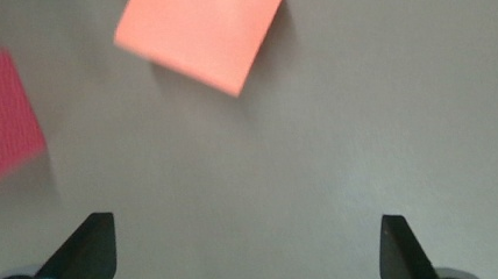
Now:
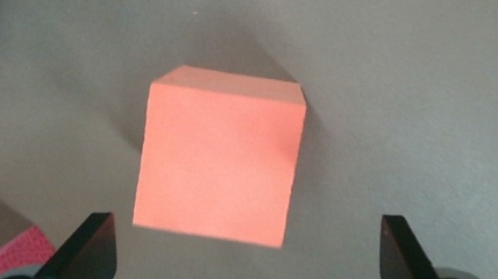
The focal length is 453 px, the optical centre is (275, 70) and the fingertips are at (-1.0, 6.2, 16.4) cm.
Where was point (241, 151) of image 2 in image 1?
[224, 2]
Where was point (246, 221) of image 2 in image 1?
[213, 62]
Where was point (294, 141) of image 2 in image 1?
[271, 9]
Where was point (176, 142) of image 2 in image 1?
out of view
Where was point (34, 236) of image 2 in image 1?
[4, 57]
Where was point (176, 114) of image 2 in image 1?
out of view
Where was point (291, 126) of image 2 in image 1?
out of view
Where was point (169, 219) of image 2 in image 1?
[147, 43]
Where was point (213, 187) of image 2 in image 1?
[193, 26]
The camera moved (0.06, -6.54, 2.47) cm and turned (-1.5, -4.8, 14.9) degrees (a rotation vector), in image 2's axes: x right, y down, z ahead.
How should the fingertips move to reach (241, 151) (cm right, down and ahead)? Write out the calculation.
Match in image 1: (224, 2)
Lens distortion: small
Without the rotation = (224, 2) rotated by (1.5, 4.8, -14.9) degrees = (244, 1)
Shift in y = 1 - 151 = -150 px
Pixels from centre = 1 - 70 = -69 px
Depth = (focal length × move down - pixels from centre × move ahead) / shift = (453 × (-6.54) - (-69) × 2.47) / (-150) = (-2962.62 - (-170.43)) / (-150) = -2792.19 / (-150) = 18.6 cm
Right of the camera = (x - centre x) × depth / focal length = (241 - 275) × 18.6 / 453 = -1.4 cm
Down from the camera = (y - centre y) × depth / focal length = (151 - 70) × 18.6 / 453 = 3.3 cm
Offset = (right, down, depth) - fingertips = (-1.4, 3.3, 18.6) - (-1.0, 6.2, 16.4) = (-0.4, -2.9, 2.2) cm
Would the fingertips close on that exact spot? no
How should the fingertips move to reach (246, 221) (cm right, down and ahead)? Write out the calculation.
Match in image 1: (213, 62)
Lens distortion: small
Without the rotation = (213, 62) rotated by (1.5, 4.8, -14.9) degrees = (249, 62)
Shift in y = 62 - 221 = -159 px
Pixels from centre = 62 - 70 = -8 px
Depth = (focal length × move down - pixels from centre × move ahead) / shift = (453 × (-6.54) - (-8) × 2.47) / (-159) = (-2962.62 - (-19.76)) / (-159) = -2942.86 / (-159) = 18.5 cm
Right of the camera = (x - centre x) × depth / focal length = (246 - 275) × 18.5 / 453 = -1.2 cm
Down from the camera = (y - centre y) × depth / focal length = (221 - 70) × 18.5 / 453 = 6.2 cm
Offset = (right, down, depth) - fingertips = (-1.2, 6.2, 18.5) - (-1.0, 6.2, 16.4) = (-0.2, 0.0, 2.1) cm
Would the fingertips close on that exact spot? no
